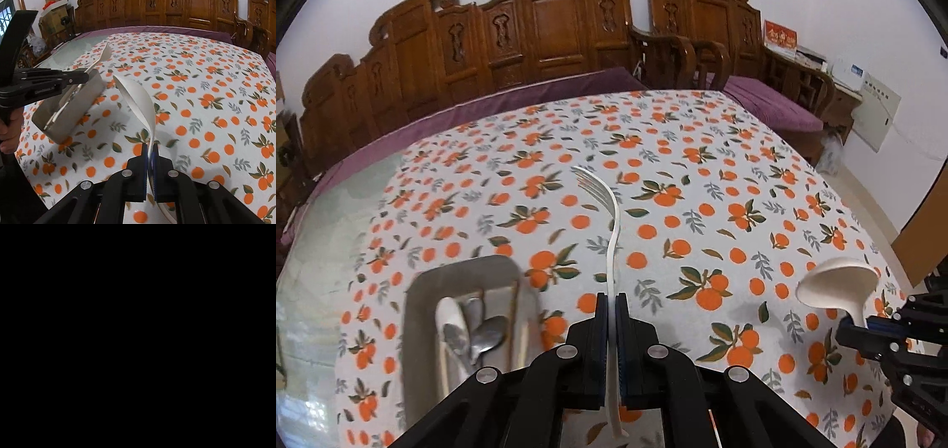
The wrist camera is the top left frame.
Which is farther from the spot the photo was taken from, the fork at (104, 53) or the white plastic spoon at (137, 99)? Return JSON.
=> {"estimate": "fork"}
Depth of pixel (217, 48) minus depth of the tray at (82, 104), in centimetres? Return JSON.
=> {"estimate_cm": 13.4}
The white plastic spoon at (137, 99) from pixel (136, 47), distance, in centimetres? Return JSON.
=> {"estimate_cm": 45.5}
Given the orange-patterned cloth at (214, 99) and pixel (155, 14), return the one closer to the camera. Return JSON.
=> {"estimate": "orange-patterned cloth at (214, 99)"}
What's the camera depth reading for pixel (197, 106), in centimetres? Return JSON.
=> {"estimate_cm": 25.8}
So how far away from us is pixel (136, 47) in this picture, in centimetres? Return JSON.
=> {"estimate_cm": 50.0}
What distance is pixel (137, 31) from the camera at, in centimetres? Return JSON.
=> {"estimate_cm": 102.6}
